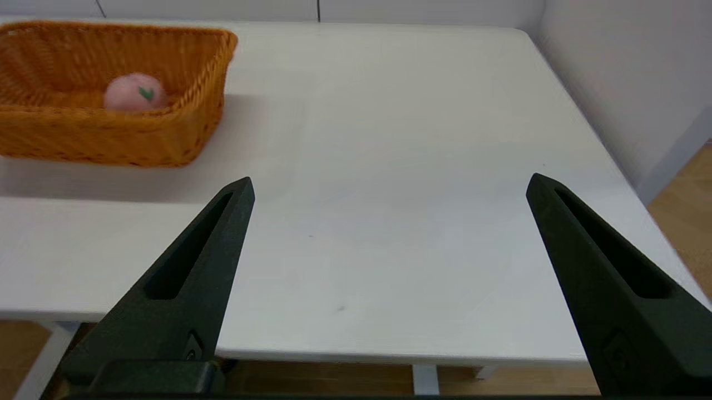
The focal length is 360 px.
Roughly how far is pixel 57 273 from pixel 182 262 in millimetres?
280

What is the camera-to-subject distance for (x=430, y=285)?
0.919 feet

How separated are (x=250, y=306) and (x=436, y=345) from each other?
0.138 metres

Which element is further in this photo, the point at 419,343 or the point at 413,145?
the point at 413,145

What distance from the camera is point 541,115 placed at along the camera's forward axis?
17.53 inches

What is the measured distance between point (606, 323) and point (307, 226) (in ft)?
0.847

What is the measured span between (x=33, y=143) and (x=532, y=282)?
18.69 inches

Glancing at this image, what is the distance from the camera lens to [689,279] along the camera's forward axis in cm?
28.5

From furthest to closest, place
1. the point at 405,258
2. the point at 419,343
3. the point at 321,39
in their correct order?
the point at 321,39 → the point at 405,258 → the point at 419,343

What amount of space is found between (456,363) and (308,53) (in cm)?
48.7

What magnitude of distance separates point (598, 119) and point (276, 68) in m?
0.440

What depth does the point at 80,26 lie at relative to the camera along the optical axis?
0.411m

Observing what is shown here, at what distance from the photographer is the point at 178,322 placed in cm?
7.1

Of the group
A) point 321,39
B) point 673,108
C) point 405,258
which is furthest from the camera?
point 321,39

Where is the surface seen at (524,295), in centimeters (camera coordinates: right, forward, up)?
(12.9, 27.5, -7.2)

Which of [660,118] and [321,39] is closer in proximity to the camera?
[660,118]

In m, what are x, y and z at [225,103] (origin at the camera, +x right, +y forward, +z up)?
(-0.169, 0.459, 0.127)

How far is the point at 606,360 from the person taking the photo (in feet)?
0.270

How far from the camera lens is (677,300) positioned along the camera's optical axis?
75mm

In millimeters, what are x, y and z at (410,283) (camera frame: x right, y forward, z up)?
(42, 281, -63)

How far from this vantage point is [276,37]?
1.963 ft

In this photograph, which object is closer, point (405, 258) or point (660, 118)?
point (405, 258)

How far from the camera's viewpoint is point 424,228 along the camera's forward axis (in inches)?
12.57
